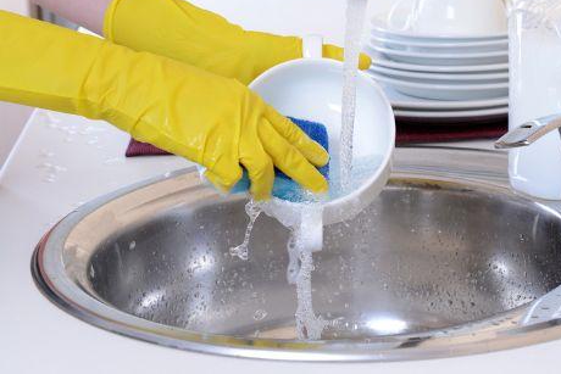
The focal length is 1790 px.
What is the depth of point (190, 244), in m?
1.748
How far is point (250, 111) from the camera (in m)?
1.597
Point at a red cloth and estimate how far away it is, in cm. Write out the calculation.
Location: (403, 137)
Opposite edges: (125, 151), (505, 129)
Size in pixels = sqrt((505 - 125)**2 + (151 - 129)**2) = 381 px
Physical size ~ 40.2 cm
Distance = focal length * physical size / size in pixels = 1790 * 40.2 / 381 = 188.9 cm
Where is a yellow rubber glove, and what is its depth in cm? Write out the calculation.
Location: (194, 32)
Opposite edges: (109, 5), (365, 68)
Size in pixels = sqrt((365 - 109)**2 + (68 - 5)**2) = 264 px
Physical size ~ 27.0 cm
Distance = focal length * physical size / size in pixels = 1790 * 27.0 / 264 = 183.1 cm
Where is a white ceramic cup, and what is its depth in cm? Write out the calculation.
Location: (325, 106)
Opposite edges: (303, 38), (359, 211)
Size in pixels = sqrt((359 - 303)**2 + (211 - 38)**2) = 182 px
Physical size ~ 17.1 cm
Distance = focal length * physical size / size in pixels = 1790 * 17.1 / 182 = 168.2 cm
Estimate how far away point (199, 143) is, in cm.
157.8
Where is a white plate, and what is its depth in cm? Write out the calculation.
Location: (443, 57)
Opposite edges: (368, 46), (507, 60)
Size in pixels = sqrt((507 - 368)**2 + (60 - 46)**2) = 140 px
Physical size ~ 15.0 cm
Distance = focal length * physical size / size in pixels = 1790 * 15.0 / 140 = 191.8 cm
